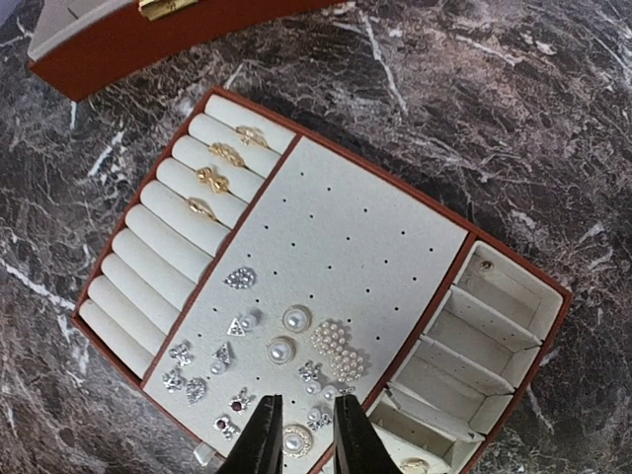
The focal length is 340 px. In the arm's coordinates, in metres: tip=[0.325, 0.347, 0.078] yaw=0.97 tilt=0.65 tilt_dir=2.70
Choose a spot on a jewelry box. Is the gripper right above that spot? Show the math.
Jewelry box: at (269, 266)
Going straight down, the gripper lands at: (320, 381)
Offset right in the picture ~ -0.022 m
Offset up in the picture ~ 0.049 m
Picture right, in the arm's axes = (cos(yaw), sin(yaw)) = (cos(0.97), sin(0.97)) = (0.565, 0.825)
Picture up, in the arm's axes = (-sin(yaw), cos(yaw)) = (-0.825, 0.565)
Move = offset right * picture right + offset up * picture up = -0.022 * (0.565, 0.825) + 0.049 * (-0.825, 0.565) = (-0.053, 0.010) m
Target = tip + move = (0.325, 0.347) + (-0.053, 0.010) = (0.272, 0.357) m
Length of the move = sqrt((-0.053)**2 + 0.010**2) = 0.054 m
Lined up (within 0.02 m)? 0.054 >= 0.02, so no
